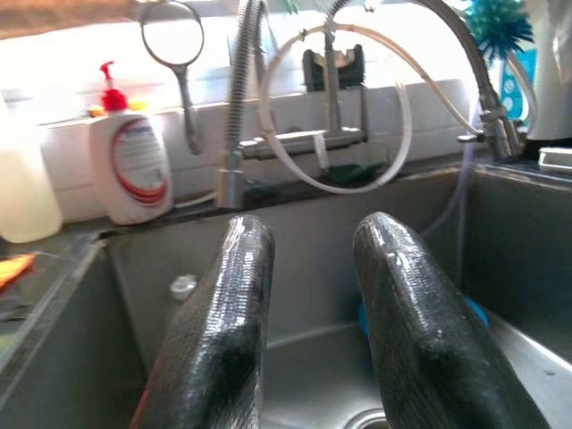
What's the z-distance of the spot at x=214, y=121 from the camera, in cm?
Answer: Maybe 48.0 cm.
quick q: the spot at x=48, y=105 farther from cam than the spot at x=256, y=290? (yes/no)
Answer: yes
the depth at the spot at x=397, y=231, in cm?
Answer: That's 8.5 cm.
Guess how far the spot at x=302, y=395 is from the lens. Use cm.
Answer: About 44.0 cm from the camera.
